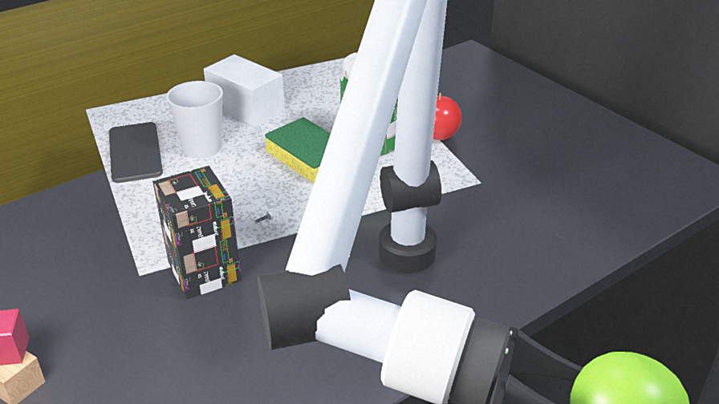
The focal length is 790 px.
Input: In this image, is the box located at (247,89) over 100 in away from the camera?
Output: no
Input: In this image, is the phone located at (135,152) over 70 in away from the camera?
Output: no
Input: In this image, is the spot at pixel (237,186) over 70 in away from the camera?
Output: no
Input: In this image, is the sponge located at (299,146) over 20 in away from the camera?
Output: yes
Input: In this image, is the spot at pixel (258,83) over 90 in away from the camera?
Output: no
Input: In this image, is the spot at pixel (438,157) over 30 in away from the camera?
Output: yes
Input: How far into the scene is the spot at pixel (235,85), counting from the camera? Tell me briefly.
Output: 48.1 in from the camera.
